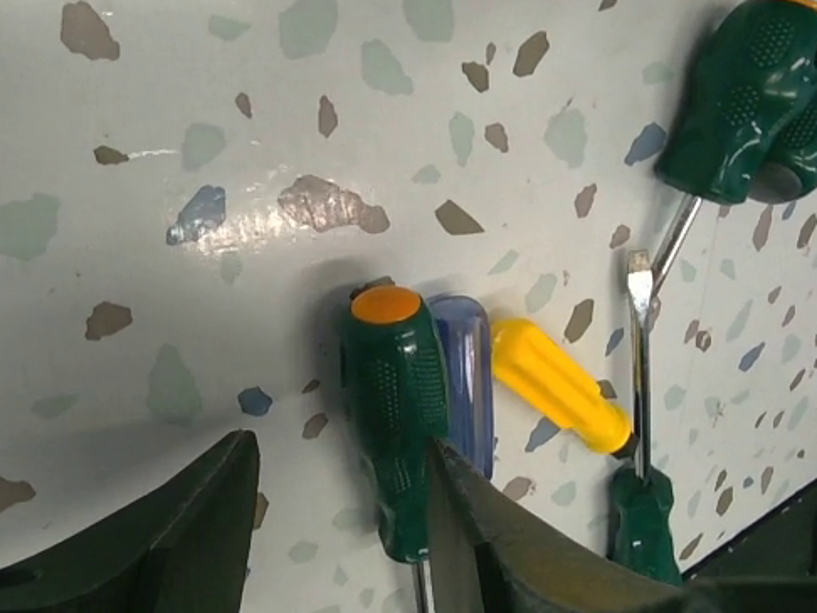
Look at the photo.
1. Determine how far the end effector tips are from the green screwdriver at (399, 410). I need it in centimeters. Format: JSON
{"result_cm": 2.0}
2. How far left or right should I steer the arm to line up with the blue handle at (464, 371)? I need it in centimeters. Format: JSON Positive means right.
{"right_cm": 3.2}
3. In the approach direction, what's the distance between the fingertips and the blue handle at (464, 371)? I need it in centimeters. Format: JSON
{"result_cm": 3.0}
